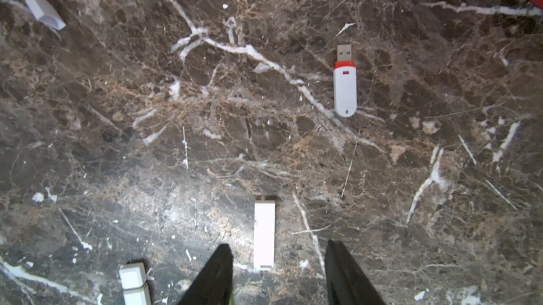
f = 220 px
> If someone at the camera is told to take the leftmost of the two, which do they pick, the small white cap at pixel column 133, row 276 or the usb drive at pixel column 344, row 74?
The small white cap.
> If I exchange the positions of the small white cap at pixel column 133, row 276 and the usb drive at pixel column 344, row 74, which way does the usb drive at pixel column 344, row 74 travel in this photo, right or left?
Left.
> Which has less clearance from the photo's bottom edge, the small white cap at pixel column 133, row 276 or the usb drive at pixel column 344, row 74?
The small white cap.
